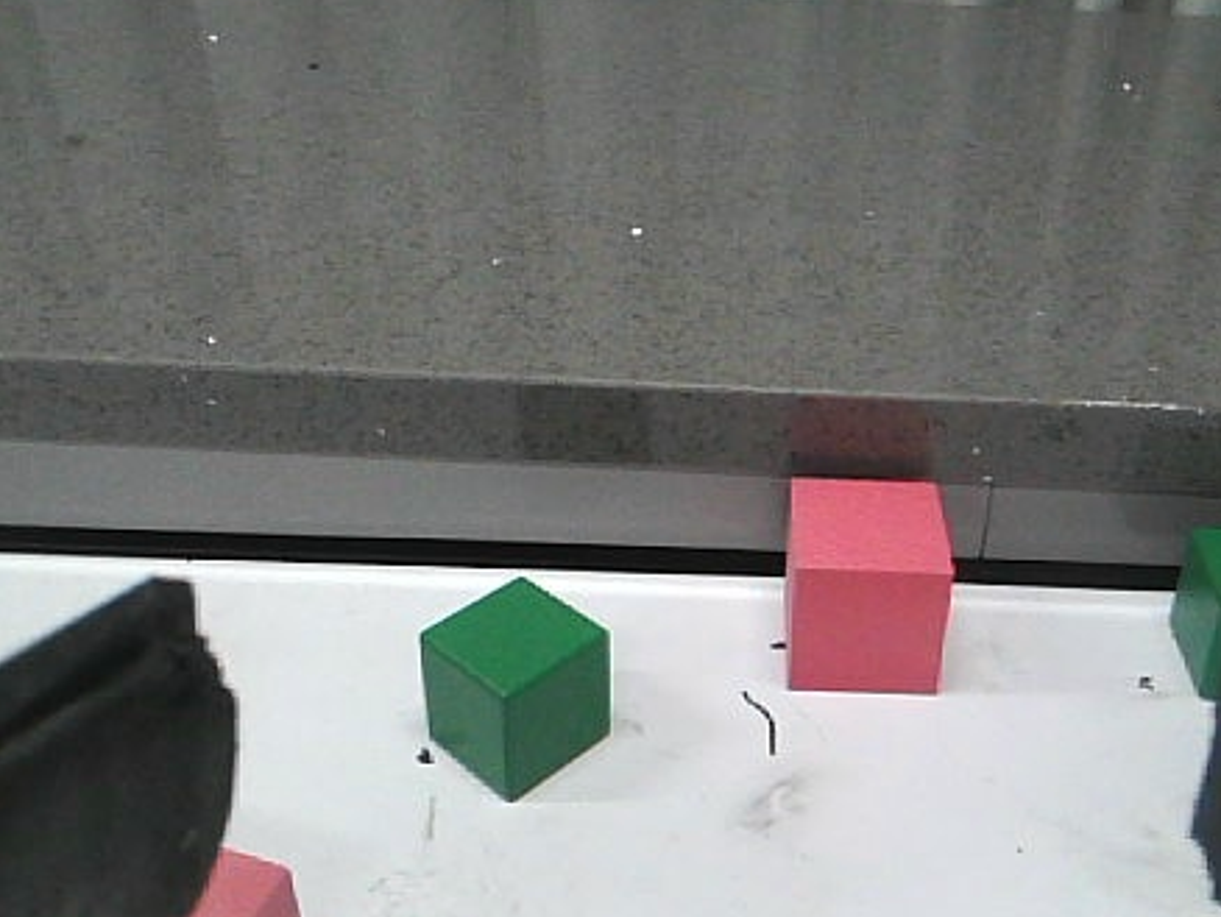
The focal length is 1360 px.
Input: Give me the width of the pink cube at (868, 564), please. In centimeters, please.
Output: Close to 6 cm.
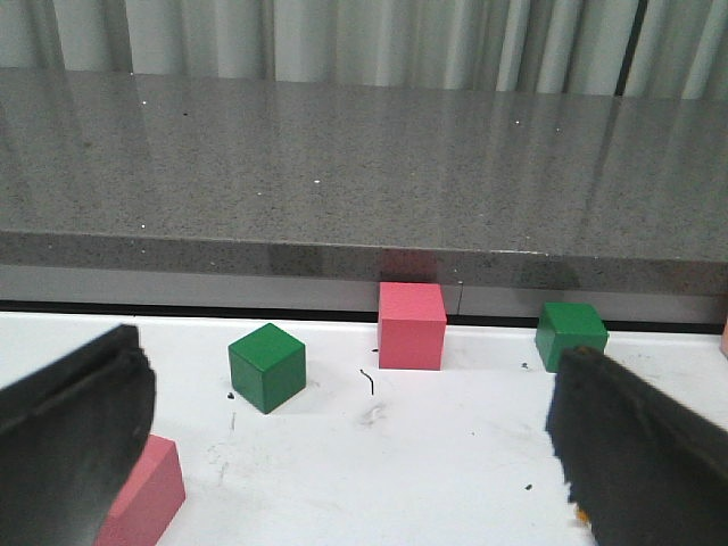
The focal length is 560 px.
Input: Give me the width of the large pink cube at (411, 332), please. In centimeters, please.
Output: Close to 6 cm.
